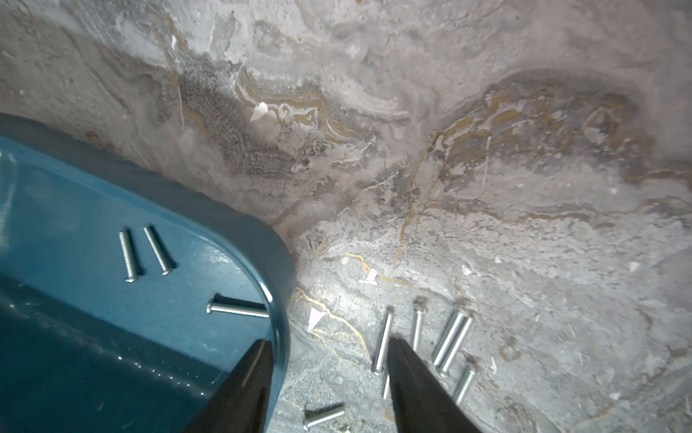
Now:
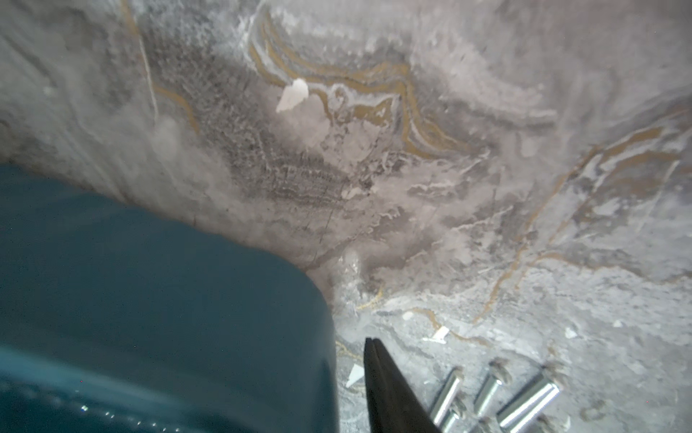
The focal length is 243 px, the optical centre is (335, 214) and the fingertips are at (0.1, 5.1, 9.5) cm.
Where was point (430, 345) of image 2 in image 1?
[365, 286]
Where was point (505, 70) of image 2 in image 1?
[373, 91]
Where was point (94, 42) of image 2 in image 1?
[154, 89]
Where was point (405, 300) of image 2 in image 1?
[341, 246]
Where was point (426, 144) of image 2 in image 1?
[337, 134]
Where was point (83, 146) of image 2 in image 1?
[138, 147]
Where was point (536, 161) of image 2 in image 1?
[405, 141]
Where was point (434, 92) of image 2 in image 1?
[337, 105]
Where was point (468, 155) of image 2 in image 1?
[363, 140]
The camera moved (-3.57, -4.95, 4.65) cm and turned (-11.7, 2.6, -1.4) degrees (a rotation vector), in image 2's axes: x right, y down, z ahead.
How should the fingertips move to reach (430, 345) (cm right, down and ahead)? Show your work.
Same point in image 1: (365, 286)
Lens distortion: small
Without the rotation = (365, 286) rotated by (11.7, -2.6, 1.4) degrees = (352, 235)
Shift in y = 235 - 345 = -110 px
Pixels from centre = 235 - 214 = 21 px
Depth = (focal length · move down - pixels from centre · move ahead) / shift = (243 · (-4.95) - 21 · 4.65) / (-110) = (-1202.85 - 97.65) / (-110) = -1300.5 / (-110) = 11.8 cm
Right of the camera ≈ 4.7 cm
Down from the camera ≈ 5.9 cm
Offset = (right, down, depth) - fingertips = (4.7, 5.9, 11.8) - (0.1, 5.1, 9.5) = (4.6, 0.8, 2.3) cm
Between the fingers? no
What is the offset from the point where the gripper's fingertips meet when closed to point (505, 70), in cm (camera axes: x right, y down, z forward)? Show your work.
Same point in image 1: (373, 91)
Lens distortion: small
Without the rotation = (373, 91) rotated by (11.7, -2.6, 1.4) degrees = (370, 23)
Shift in x = 370 - 505 = -135 px
Pixels from centre = 370 - 335 = 35 px
Depth = (focal length · move right - pixels from centre · move ahead) / shift = (243 · (-3.57) - 35 · 4.65) / (-135) = (-867.51 - 162.75) / (-135) = -1030.26 / (-135) = 7.6 cm
Right of the camera ≈ 5.4 cm
Down from the camera ≈ -4.2 cm
Offset = (right, down, depth) - fingertips = (5.4, -4.2, 7.6) - (0.1, 5.1, 9.5) = (5.3, -9.3, -1.9) cm
Between the fingers? no
